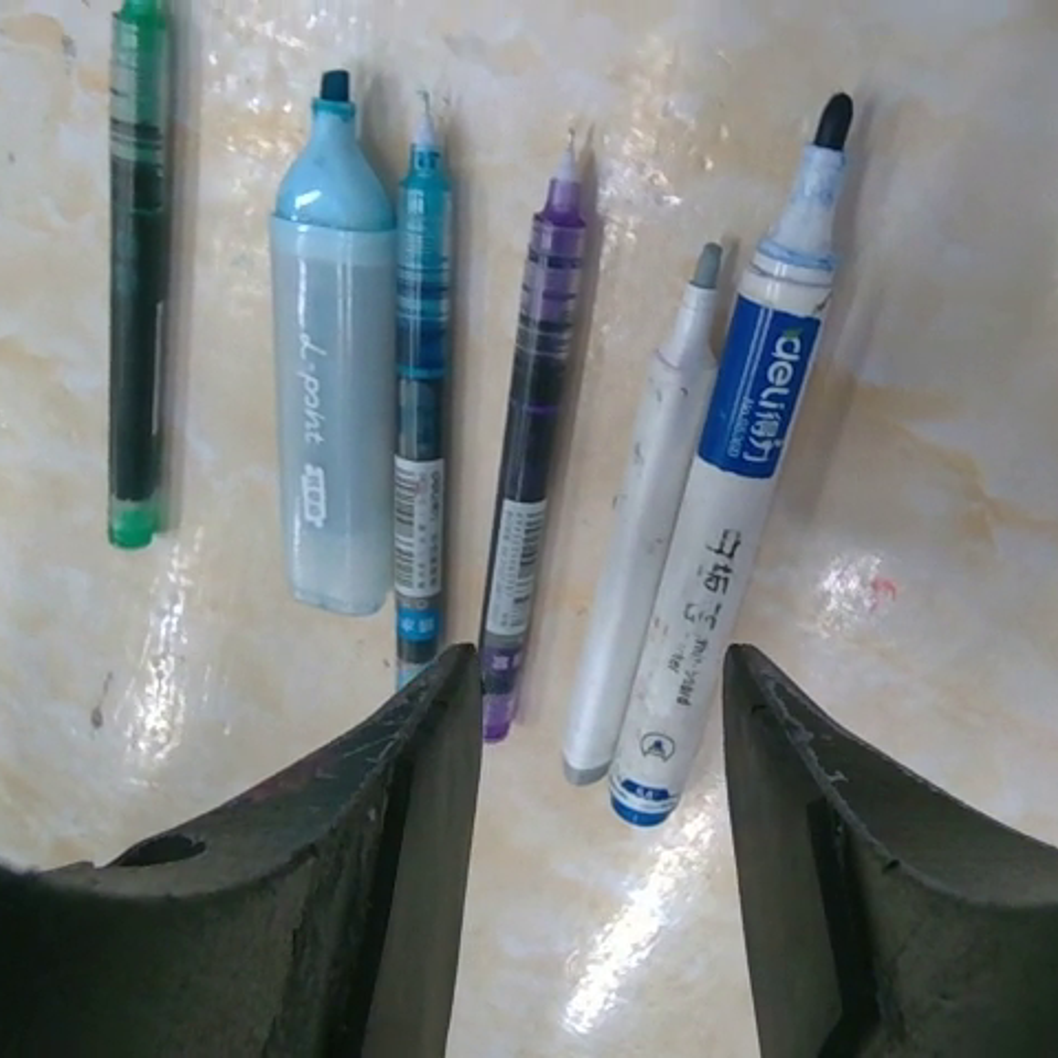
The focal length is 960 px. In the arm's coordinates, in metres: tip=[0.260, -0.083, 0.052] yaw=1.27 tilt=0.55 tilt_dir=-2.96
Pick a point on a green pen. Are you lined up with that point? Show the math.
Green pen: pixel (137, 87)
Where the gripper would land: (648, 593)
Offset right in the image ≈ -0.099 m
Offset up in the image ≈ 0.086 m
Image right, in the arm's axes = (cos(yaw), sin(yaw)) = (cos(1.27), sin(1.27)) = (0.296, 0.955)
Image up, in the arm's axes = (-sin(yaw), cos(yaw)) = (-0.955, 0.296)
Move = offset right × image right + offset up × image up = -0.099 × (0.296, 0.955) + 0.086 × (-0.955, 0.296) = (-0.111, -0.069) m
New position = tip + move = (0.260, -0.083) + (-0.111, -0.069) = (0.149, -0.152) m
Distance to move = √((-0.111)² + (-0.069)²) = 0.131 m
Lined up (within 0.02 m)? 0.131 ≥ 0.02, so no
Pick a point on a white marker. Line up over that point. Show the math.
White marker: pixel (677, 391)
Where the gripper would land: (648, 593)
Offset right in the image ≈ 0.004 m
Offset up in the image ≈ 0.037 m
Image right, in the arm's axes = (cos(yaw), sin(yaw)) = (cos(1.27), sin(1.27)) = (0.296, 0.955)
Image up, in the arm's axes = (-sin(yaw), cos(yaw)) = (-0.955, 0.296)
Move = offset right × image right + offset up × image up = 0.004 × (0.296, 0.955) + 0.037 × (-0.955, 0.296) = (-0.034, 0.015) m
New position = tip + move = (0.260, -0.083) + (-0.034, 0.015) = (0.226, -0.068) m
Distance to move = √((-0.034)² + 0.015²) = 0.037 m
Lined up before moving (within 0.02 m)? 0.037 ≥ 0.02, so no
